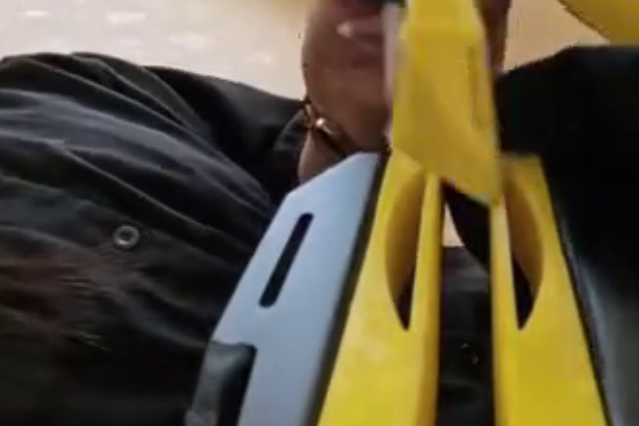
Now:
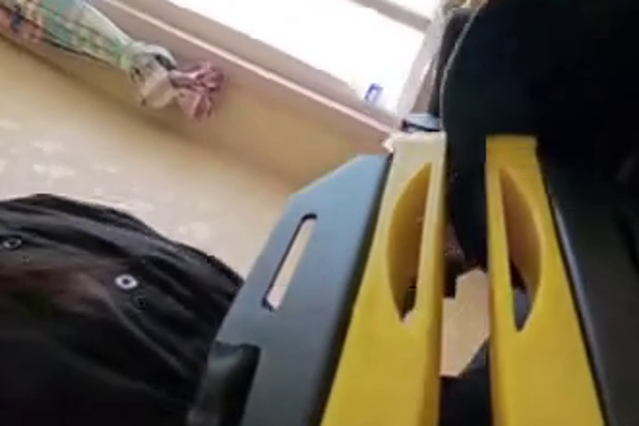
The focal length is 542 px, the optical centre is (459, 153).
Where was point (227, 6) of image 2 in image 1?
out of view
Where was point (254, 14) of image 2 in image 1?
out of view
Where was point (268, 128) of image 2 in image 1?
out of view
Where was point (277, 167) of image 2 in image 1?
out of view
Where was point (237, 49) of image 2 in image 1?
out of view
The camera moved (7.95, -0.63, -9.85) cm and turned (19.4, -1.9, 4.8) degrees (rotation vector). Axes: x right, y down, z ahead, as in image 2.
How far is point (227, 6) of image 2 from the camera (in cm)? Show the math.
Same point in image 1: out of view, so can't triangulate
Depth ≈ 199.0 cm
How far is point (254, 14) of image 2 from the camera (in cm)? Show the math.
Same point in image 1: out of view, so can't triangulate
Depth ≈ 199.0 cm
